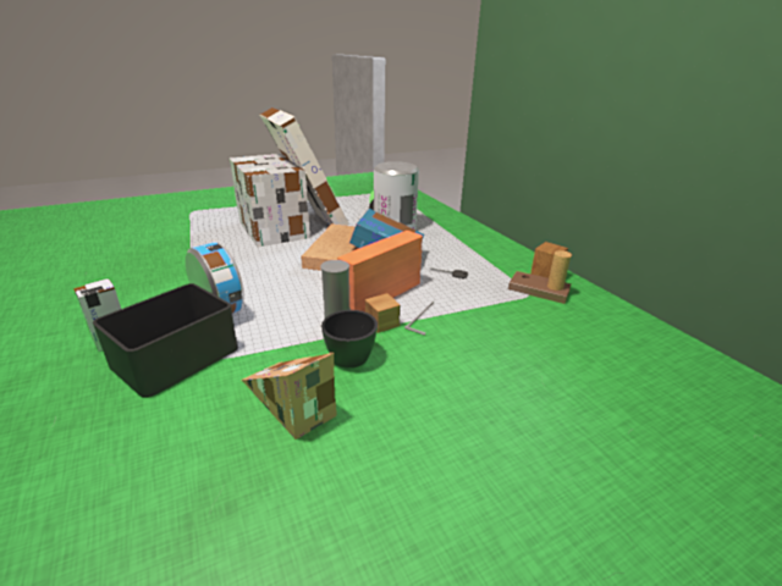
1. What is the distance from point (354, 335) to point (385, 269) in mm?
103
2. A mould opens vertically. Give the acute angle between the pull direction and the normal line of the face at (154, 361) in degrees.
90
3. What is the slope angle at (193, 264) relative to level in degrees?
89
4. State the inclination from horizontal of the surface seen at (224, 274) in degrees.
58
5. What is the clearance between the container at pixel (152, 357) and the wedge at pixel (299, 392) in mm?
42
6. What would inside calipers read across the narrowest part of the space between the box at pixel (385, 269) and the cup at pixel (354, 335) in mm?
46
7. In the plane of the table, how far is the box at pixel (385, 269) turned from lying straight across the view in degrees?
47
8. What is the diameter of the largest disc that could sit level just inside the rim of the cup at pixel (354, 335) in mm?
51
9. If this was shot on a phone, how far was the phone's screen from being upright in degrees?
29
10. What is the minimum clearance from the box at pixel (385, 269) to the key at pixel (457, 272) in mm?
43
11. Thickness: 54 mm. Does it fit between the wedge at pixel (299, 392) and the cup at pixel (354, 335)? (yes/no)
no
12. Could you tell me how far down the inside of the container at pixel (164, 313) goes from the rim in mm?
51
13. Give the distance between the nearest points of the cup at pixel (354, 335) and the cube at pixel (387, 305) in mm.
24
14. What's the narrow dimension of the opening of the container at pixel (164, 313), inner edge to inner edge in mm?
74
